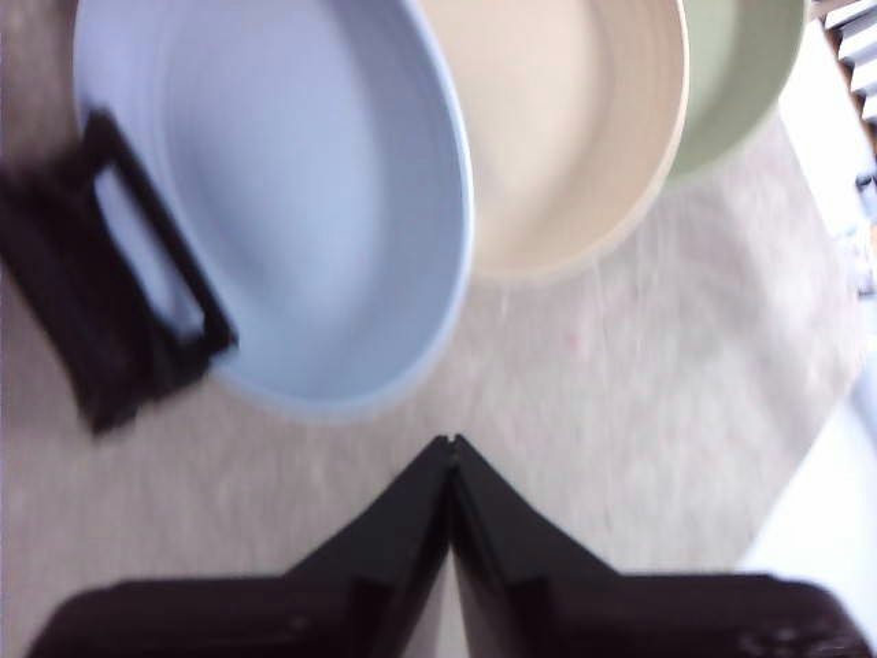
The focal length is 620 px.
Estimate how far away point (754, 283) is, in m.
0.621
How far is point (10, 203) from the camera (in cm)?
25.8
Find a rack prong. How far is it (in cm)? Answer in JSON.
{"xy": [111, 315], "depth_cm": 26.8}
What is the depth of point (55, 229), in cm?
26.4
